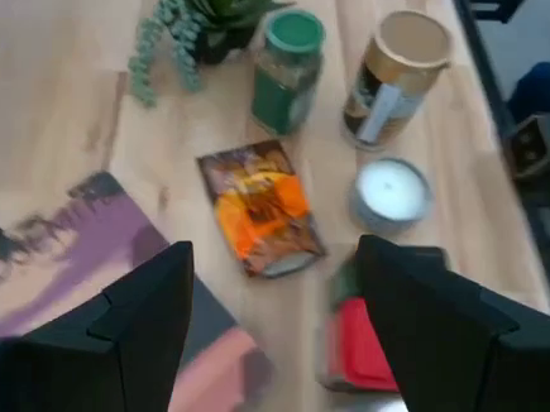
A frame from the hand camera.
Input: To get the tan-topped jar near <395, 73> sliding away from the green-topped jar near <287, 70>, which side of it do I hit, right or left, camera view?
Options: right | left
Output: left
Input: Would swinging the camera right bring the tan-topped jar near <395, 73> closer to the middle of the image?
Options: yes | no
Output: yes
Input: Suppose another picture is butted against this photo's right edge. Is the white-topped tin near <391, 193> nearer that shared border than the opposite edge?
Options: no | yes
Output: yes
